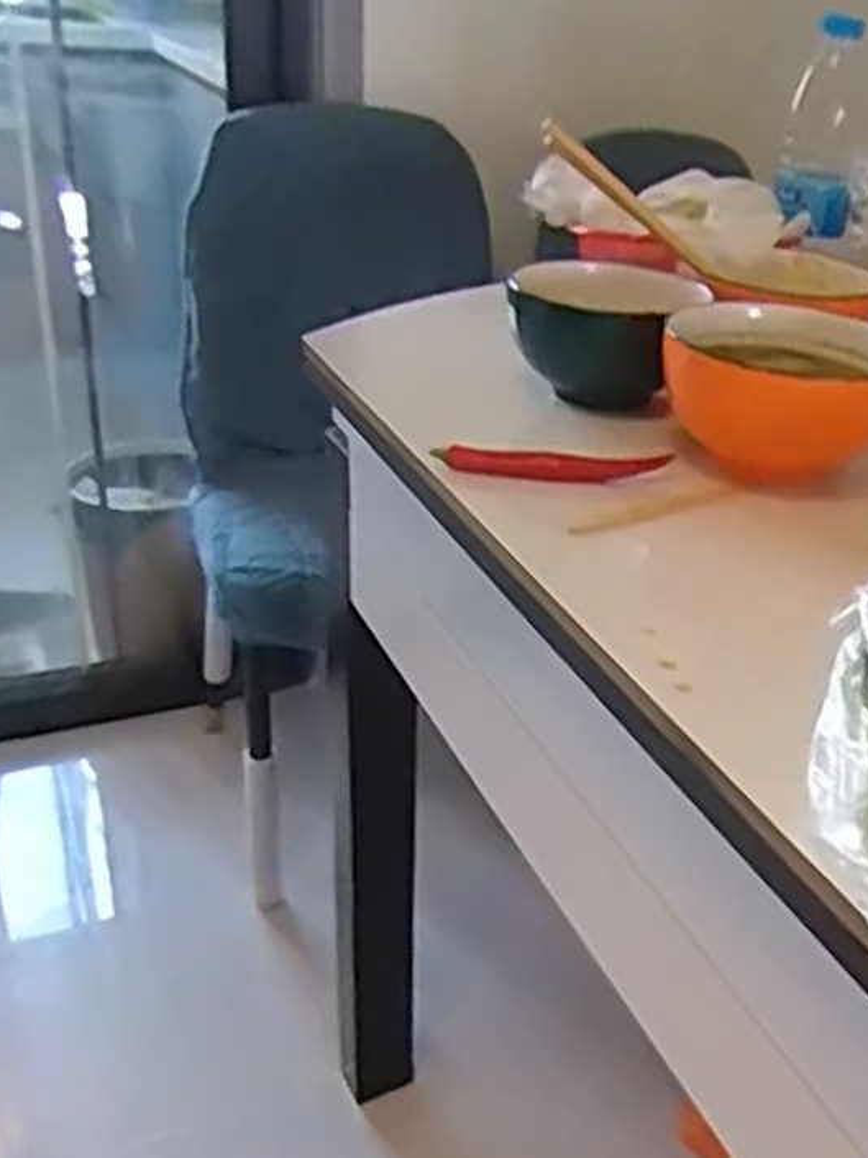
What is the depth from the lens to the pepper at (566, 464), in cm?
62.3
